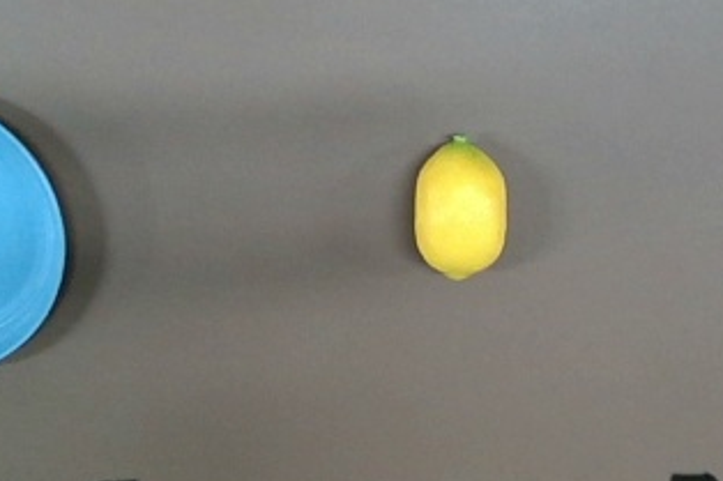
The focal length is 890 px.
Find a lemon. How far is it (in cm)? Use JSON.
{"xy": [459, 182], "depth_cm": 55.8}
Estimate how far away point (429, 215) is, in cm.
56.6
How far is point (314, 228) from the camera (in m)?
0.616
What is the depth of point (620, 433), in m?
0.643
